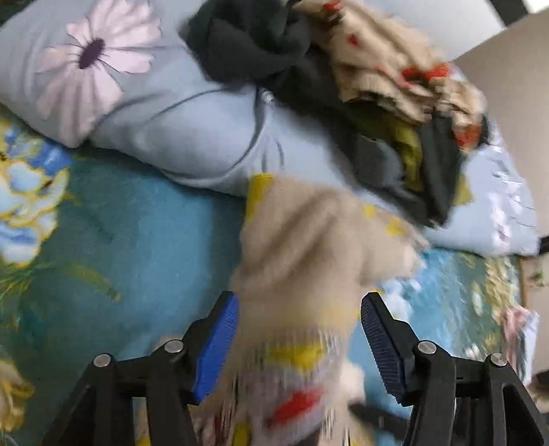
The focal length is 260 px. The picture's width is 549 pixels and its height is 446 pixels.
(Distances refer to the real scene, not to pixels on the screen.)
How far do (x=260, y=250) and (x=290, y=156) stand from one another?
11.0 cm

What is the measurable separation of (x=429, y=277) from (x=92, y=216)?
1.614 feet

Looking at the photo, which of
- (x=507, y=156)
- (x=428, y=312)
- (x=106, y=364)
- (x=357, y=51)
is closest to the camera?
(x=106, y=364)

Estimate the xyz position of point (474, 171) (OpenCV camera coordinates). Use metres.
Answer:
(0.518, -0.138, 0.525)

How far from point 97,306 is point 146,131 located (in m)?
0.161

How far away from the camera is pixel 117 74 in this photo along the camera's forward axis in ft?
0.580

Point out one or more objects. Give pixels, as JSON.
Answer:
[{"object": "pale blue flowered quilt", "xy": [95, 70]}]

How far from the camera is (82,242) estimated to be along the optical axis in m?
0.196

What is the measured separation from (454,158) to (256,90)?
0.880 ft

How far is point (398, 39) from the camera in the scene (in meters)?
0.180

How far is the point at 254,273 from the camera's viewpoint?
19.4 cm

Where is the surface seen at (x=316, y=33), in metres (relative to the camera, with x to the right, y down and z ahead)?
(0.039, -0.199, 0.217)

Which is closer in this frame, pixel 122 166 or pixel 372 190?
pixel 122 166

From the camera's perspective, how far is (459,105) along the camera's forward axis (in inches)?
10.48

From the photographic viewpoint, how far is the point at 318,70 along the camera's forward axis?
0.748 feet

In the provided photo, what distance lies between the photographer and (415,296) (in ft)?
1.191

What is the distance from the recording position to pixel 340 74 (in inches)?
8.67
